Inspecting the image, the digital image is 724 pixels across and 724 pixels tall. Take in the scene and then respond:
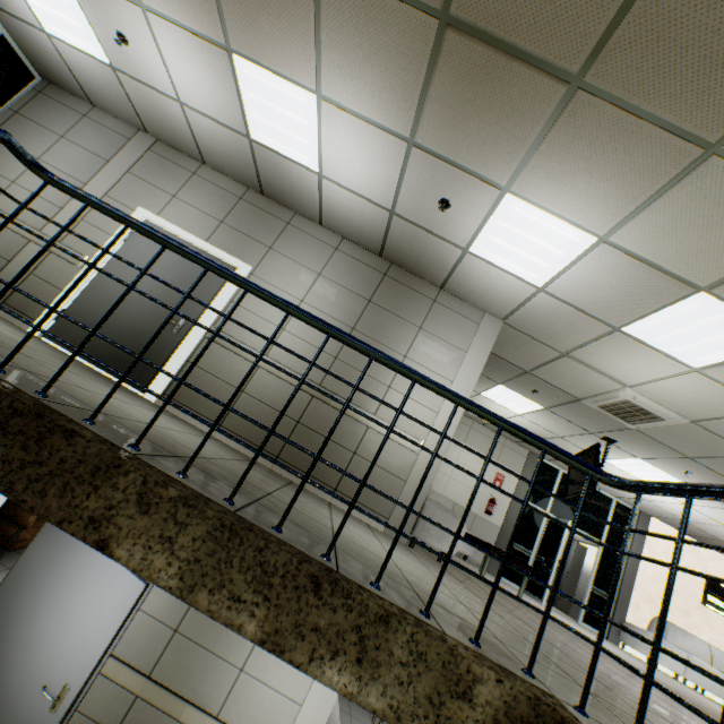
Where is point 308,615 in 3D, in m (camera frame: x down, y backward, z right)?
(0.93, -1.32, -0.20)

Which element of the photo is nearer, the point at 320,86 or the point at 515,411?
the point at 320,86

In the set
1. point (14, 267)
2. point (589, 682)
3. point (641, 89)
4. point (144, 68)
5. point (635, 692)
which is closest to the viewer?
point (589, 682)

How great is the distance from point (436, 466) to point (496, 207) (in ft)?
10.0

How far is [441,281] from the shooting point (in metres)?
5.12

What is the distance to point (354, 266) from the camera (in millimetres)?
5277

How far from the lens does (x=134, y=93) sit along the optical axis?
4816 mm

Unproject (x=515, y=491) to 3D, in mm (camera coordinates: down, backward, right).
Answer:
(3424, -9570, 4052)

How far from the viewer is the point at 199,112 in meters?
4.54

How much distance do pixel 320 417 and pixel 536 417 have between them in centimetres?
526

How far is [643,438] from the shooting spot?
623cm

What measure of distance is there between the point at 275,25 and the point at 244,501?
381cm

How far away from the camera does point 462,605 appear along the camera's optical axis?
233cm

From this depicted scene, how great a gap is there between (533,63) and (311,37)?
71.8 inches

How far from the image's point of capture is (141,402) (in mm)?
3764

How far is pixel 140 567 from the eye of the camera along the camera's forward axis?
1.31 metres

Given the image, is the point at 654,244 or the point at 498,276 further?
the point at 498,276

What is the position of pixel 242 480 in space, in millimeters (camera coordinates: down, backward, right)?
(541, -1655, -546)

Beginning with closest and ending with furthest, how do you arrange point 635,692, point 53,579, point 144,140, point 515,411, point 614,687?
1. point 614,687
2. point 635,692
3. point 53,579
4. point 144,140
5. point 515,411

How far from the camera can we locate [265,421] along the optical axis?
15.0 feet

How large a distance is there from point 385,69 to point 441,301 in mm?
2914

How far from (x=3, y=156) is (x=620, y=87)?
7.48m

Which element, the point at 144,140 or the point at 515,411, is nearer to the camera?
the point at 144,140
